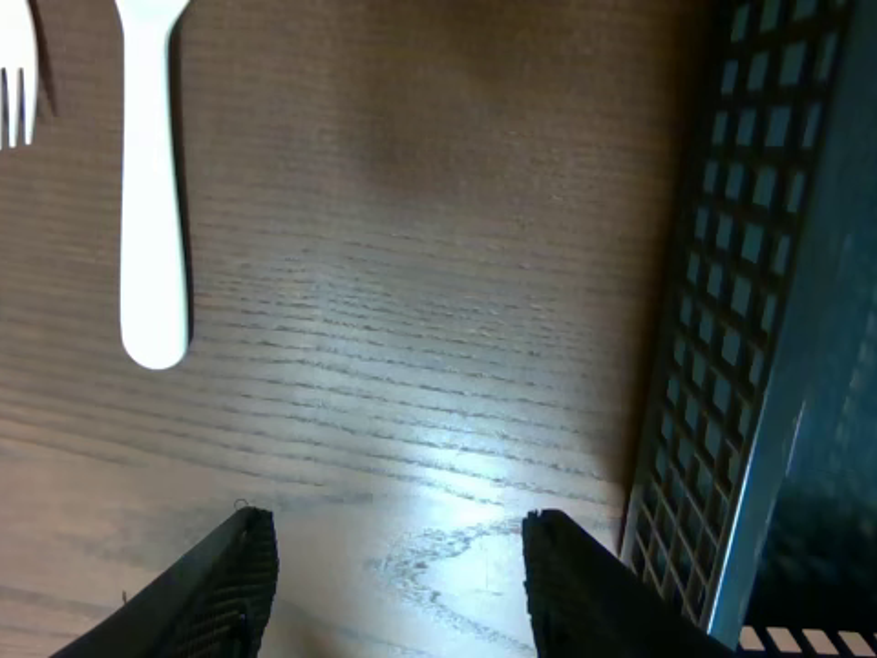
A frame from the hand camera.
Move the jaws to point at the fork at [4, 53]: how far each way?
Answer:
left: 11.3 cm, up: 6.9 cm
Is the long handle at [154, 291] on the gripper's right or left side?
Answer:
left
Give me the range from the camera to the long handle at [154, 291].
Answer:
19.2 cm
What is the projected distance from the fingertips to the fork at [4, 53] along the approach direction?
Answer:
11.9 cm
